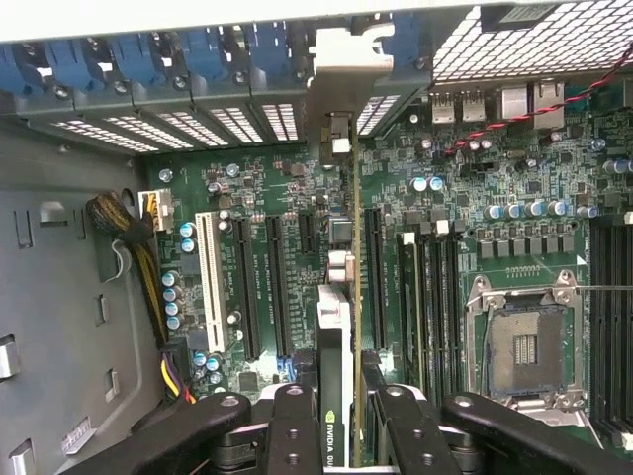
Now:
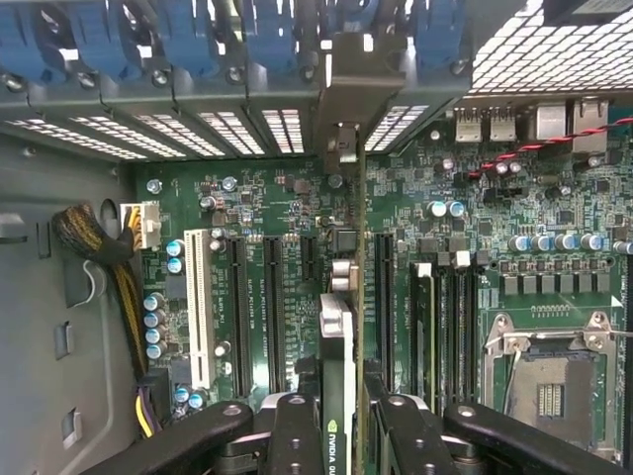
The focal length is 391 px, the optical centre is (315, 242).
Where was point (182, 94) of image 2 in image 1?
[198, 95]
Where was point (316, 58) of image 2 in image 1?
[306, 62]
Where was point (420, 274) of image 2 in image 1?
[405, 242]
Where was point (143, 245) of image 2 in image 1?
[160, 228]
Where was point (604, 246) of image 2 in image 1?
[569, 212]
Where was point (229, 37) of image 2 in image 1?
[234, 47]
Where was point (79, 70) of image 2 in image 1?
[114, 79]
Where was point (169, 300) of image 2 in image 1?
[184, 276]
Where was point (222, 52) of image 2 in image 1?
[229, 60]
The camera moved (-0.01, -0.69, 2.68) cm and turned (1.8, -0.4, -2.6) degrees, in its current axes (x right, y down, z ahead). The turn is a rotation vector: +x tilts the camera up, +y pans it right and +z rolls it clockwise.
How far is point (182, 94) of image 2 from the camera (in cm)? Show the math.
In image 1: (198, 95)
Lens distortion: small
With the camera's turn undone = (198, 95) rotated by (-1.8, 0.4, 2.6) degrees = (209, 104)
Disparity in x = 209 - 182 = 27 px
Pixels from centre = 209 - 315 = -106 px
Depth = (focal length * move right - pixels from centre * move ahead) / disparity = (391 * (-0.01) - (-106) * 2.68) / 27 = (-3.91 - (-284.08)) / 27 = 280.17 / 27 = 10.4 cm
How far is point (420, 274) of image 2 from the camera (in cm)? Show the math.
In image 1: (405, 242)
Lens distortion: small
With the camera's turn undone = (405, 242) rotated by (-1.8, 0.4, 2.6) degrees = (408, 258)
Disparity in y = 258 - 274 = -16 px
Pixels from centre = 258 - 242 = 16 px
Depth = (focal length * move down - pixels from centre * move ahead) / disparity = (391 * (-0.69) - 16 * 2.68) / (-16) = (-269.79 - 42.88) / (-16) = -312.67 / (-16) = 19.5 cm
